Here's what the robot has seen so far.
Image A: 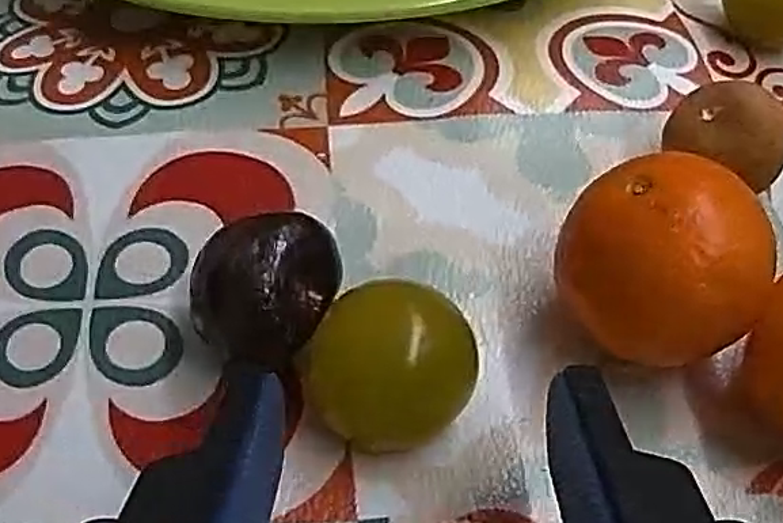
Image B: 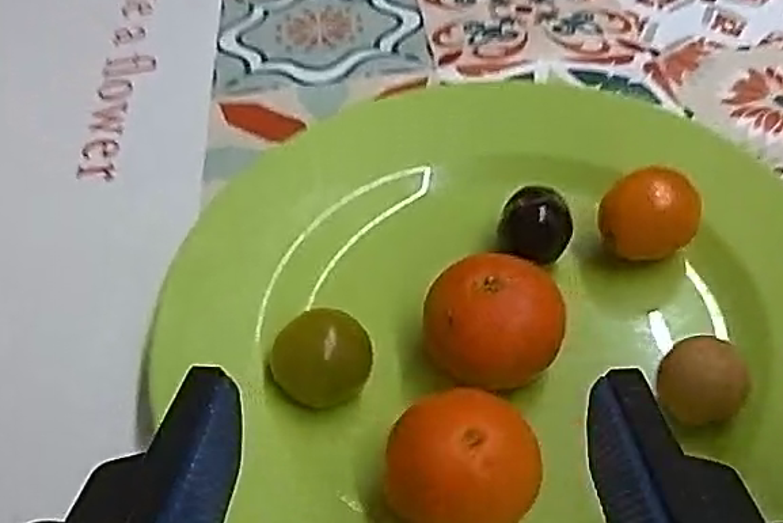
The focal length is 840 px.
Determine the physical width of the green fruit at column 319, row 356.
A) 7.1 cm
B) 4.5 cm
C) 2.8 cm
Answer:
C)
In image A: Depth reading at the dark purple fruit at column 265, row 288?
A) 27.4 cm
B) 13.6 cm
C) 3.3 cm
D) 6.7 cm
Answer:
B)
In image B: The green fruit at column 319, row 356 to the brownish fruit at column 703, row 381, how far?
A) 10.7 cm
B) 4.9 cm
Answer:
A)
